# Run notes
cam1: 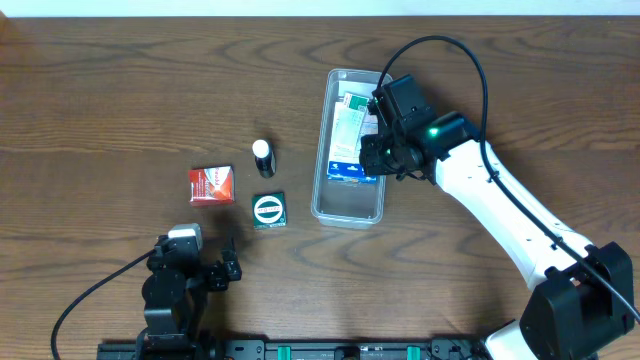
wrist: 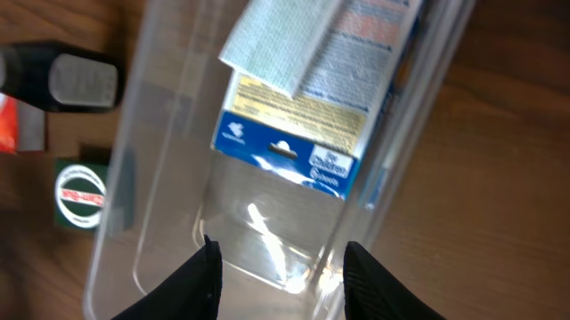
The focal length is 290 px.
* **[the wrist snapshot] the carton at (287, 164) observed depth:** 19.5 cm.
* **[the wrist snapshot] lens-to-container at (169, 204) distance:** 25.9 cm.
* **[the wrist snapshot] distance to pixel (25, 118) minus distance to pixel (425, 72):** 6.0 cm.
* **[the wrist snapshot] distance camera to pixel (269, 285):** 24.5 cm.
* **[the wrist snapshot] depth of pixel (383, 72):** 17.5 cm.
